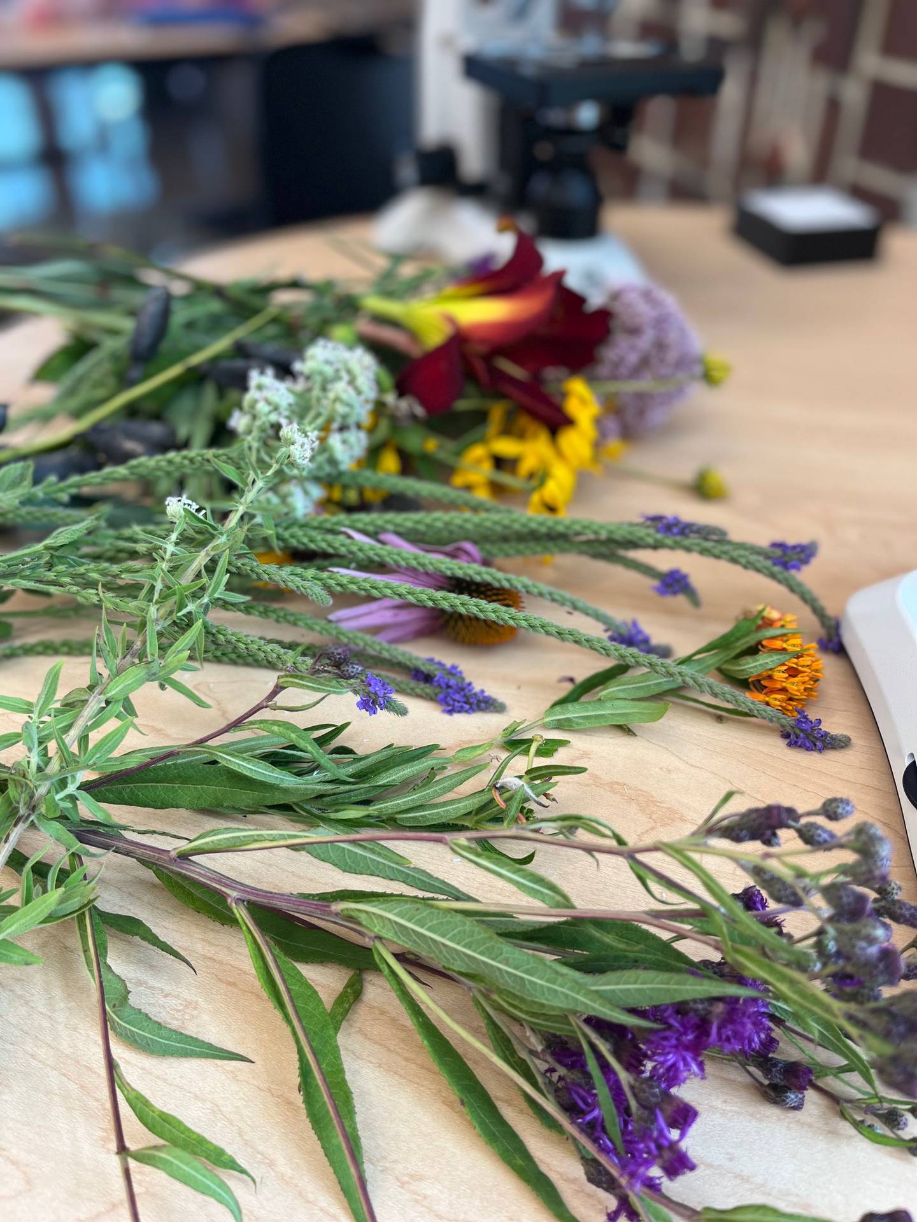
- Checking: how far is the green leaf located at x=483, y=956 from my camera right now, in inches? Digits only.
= 18.4
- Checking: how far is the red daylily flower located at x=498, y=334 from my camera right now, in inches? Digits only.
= 28.4
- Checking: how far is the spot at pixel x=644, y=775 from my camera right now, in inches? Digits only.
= 22.5
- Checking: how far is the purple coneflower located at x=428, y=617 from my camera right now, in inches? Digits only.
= 25.1
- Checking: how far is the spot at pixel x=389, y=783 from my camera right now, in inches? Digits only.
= 20.6
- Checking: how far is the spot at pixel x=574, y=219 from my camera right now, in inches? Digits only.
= 39.2
